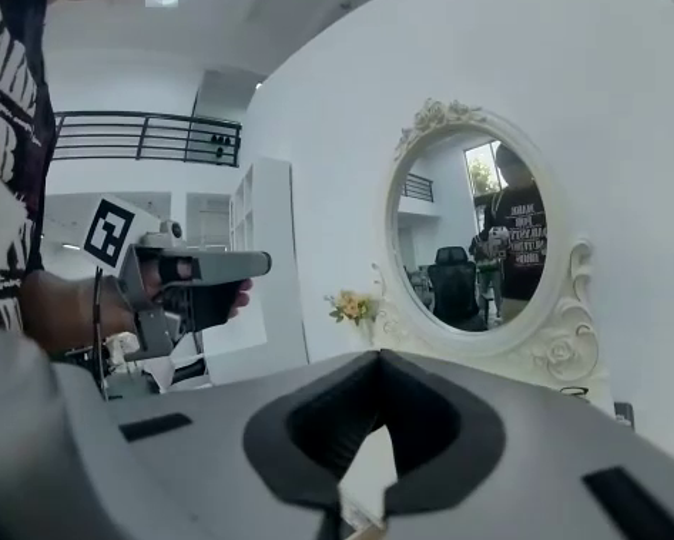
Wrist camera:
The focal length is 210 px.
Point (x=278, y=321) or point (x=365, y=100): which one is farther away from the camera? Reply in plain English. -> I'd go with point (x=278, y=321).
please estimate depth for point (x=439, y=215)
(Unit: cm) A rough figure will do. Reply in plain English. -> 55 cm or so.
What distance is point (x=264, y=302) from the camera at? (Unit: cm) A rough figure will do. Reply in plain English. -> I'd estimate 128 cm.
how about point (x=535, y=359), is it farther than 60 cm from the camera -> No
If I'm looking through this camera, how far away is point (x=374, y=207)? (Unit: cm) A rough figure will do. Reply in plain English. -> The camera is 71 cm from point (x=374, y=207).
So how far is point (x=264, y=302) from point (x=535, y=359)? (Unit: cm) A rough figure will do. Reply in plain English. -> Around 127 cm, point to point.
For this image, determine the depth of point (x=368, y=106). (Unit: cm) A rough figure will do. Reply in plain English. -> That's 68 cm.
